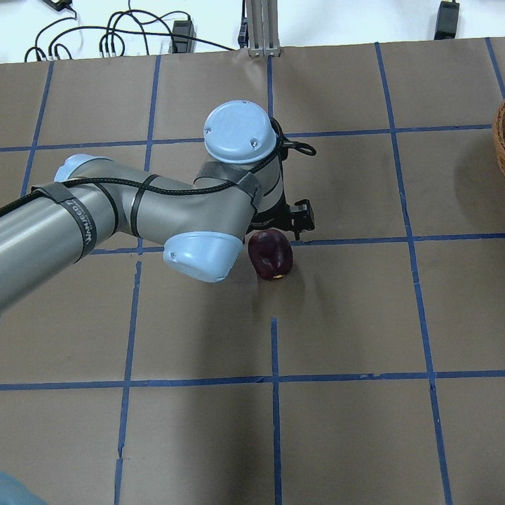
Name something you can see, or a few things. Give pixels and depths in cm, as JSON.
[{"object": "black power adapter", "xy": [446, 27], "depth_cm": 115.1}, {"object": "aluminium frame post", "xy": [264, 41], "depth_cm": 103.0}]
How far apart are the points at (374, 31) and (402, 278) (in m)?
0.672
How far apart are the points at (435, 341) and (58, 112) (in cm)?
87.1
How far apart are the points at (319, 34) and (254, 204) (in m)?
0.823
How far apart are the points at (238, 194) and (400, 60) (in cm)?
70.1
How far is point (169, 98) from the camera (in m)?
1.040
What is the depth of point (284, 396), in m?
0.772
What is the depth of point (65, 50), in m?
1.195
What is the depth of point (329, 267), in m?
0.863
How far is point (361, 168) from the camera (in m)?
0.941
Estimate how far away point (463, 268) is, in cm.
84.5
